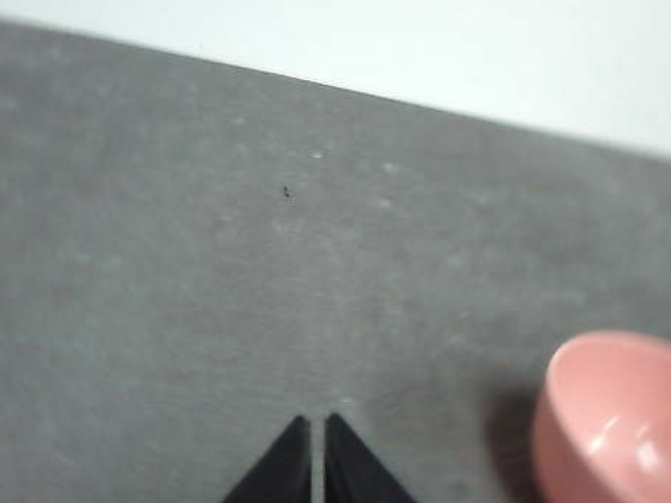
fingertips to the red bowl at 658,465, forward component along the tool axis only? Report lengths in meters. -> 0.152m in the pointing direction.
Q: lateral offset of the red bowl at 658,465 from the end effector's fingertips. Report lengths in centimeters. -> Should be 15.5cm right.
